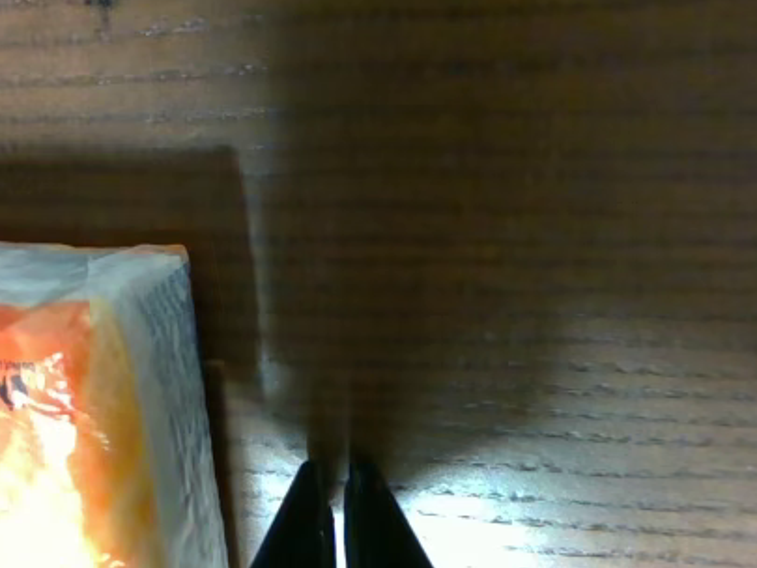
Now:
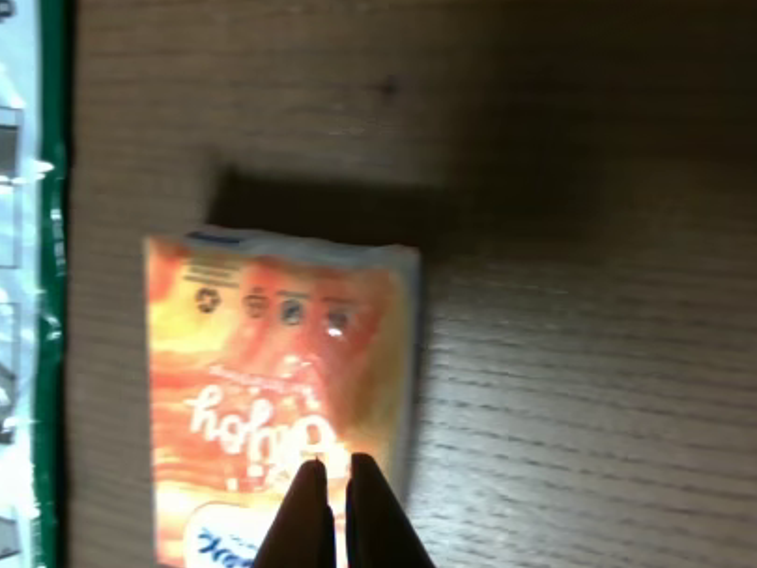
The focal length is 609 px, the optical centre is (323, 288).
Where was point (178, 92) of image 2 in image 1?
out of view
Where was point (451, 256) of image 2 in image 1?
[249, 251]
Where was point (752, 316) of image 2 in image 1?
[668, 298]
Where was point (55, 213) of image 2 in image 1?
out of view
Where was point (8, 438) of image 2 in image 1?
out of view
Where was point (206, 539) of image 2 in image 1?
out of view
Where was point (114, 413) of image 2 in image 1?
out of view
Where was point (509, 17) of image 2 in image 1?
out of view
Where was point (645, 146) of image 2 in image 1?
[495, 56]
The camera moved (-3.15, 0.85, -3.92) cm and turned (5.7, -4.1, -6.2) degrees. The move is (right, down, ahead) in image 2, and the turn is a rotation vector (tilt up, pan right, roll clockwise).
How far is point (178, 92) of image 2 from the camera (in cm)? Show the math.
Match in image 1: out of view, so can't triangulate
Depth: about 13.3 cm
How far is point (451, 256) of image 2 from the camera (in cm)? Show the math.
Match in image 1: (249, 251)
Lens distortion: small
Corrected for the turn = (249, 251) rotated by (-5.7, 4.1, 6.2) degrees = (294, 306)
Shift in x = 294 - 451 = -157 px
Pixels from centre = 294 - 323 = -29 px
Depth = (focal length * move right - pixels from centre * move ahead) / shift = (609 * (-3.15) - (-29) * (-3.92)) / (-157) = (-1918.35 - 113.68) / (-157) = -2032.03 / (-157) = 12.9 cm
